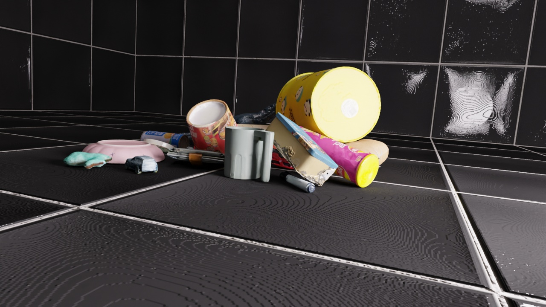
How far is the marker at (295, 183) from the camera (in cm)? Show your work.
Edge pixels: (280, 173), (314, 190)
Actual size across the line of sight ~ 7.5 cm
Size in pixels = sqrt((314 - 280)**2 + (190 - 173)**2) = 38 px
Focal length ~ 390 px
Depth = focal length * actual size / size in pixels = 390 * 7.5 / 38 = 77.0 cm
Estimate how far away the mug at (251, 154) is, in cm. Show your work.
Edge pixels: (248, 127), (248, 179)
Actual size across the line of sight ~ 10.9 cm
Size in pixels = 179 - 127 = 52 px
Depth = focal length * actual size / size in pixels = 390 * 10.9 / 52 = 81.8 cm
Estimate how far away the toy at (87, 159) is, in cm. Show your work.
Edge pixels: (64, 158), (108, 162)
Actual size across the line of sight ~ 9.1 cm
Size in pixels = sqrt((108 - 64)**2 + (162 - 158)**2) = 44 px
Depth = focal length * actual size / size in pixels = 390 * 9.1 / 44 = 80.7 cm
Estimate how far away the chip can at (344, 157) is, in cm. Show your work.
Edge pixels: (302, 128), (378, 159)
Actual size across the line of sight ~ 18.1 cm
Size in pixels = sqrt((378 - 302)**2 + (159 - 128)**2) = 82 px
Depth = focal length * actual size / size in pixels = 390 * 18.1 / 82 = 86.1 cm
